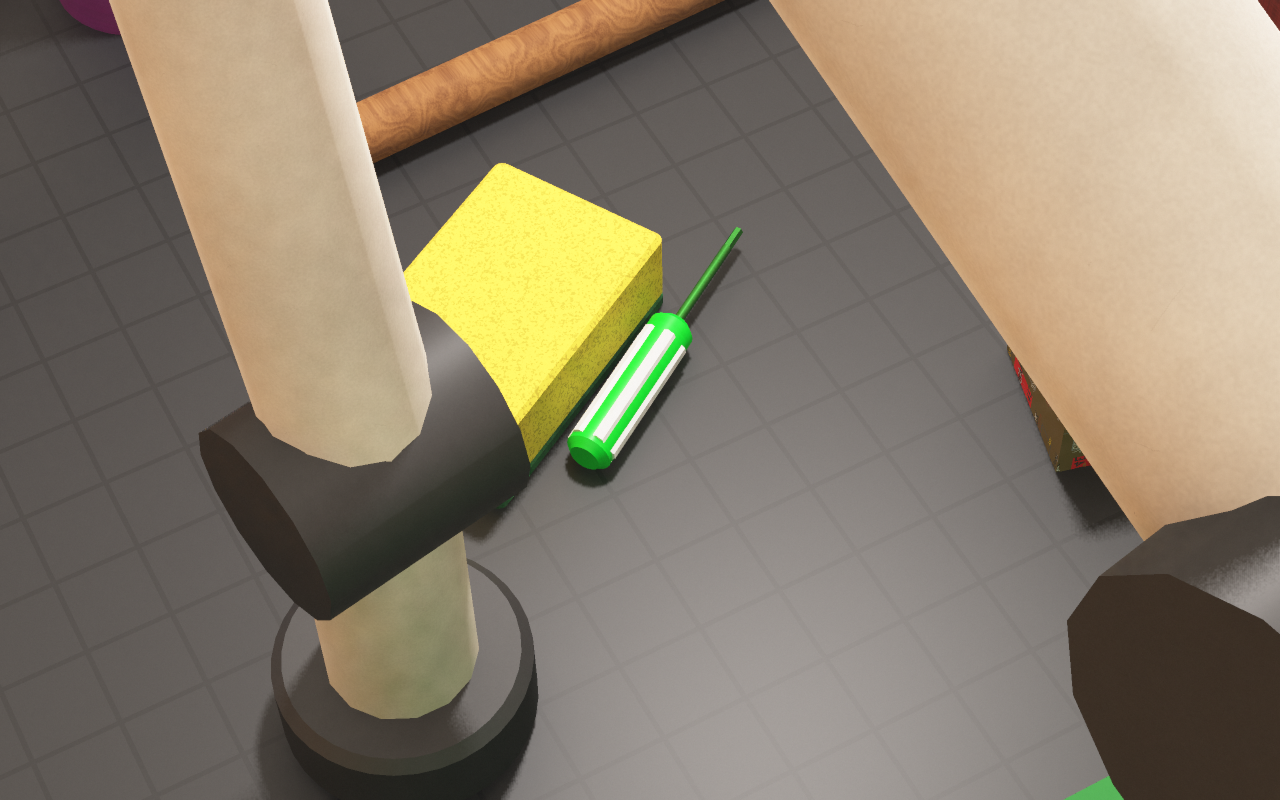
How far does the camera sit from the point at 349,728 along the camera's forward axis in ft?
2.726

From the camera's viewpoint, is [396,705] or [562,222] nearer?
[396,705]

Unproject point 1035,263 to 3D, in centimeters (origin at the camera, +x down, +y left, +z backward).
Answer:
(-1.7, -4.9, -31.6)

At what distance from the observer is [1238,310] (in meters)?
0.305

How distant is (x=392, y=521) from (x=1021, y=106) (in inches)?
17.30

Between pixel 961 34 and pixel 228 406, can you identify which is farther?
pixel 228 406

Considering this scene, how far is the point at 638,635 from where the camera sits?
890 millimetres

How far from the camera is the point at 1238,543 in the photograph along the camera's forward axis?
11.85 inches

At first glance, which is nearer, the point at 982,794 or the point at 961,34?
the point at 961,34

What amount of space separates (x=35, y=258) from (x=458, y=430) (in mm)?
327

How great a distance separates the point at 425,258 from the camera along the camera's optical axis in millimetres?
940

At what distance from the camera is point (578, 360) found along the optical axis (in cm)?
92.3

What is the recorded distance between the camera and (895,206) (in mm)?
1003

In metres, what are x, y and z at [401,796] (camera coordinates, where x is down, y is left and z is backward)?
(0.130, 0.078, -0.837)

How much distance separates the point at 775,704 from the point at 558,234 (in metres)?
0.197

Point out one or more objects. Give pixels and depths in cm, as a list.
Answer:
- screwdriver (638, 378): 93.2 cm

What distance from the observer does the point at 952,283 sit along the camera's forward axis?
0.979 m

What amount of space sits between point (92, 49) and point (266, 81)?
0.463 metres
